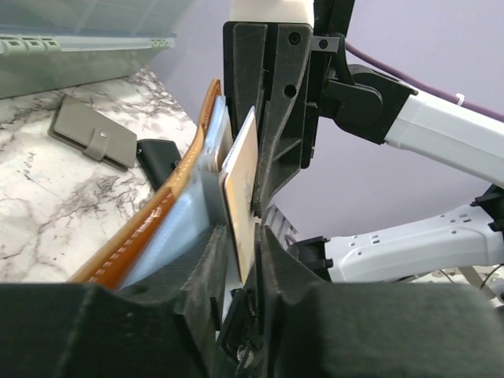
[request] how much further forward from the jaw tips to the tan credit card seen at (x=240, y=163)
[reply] 21 mm
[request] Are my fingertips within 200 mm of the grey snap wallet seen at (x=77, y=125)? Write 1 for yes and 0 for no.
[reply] 0
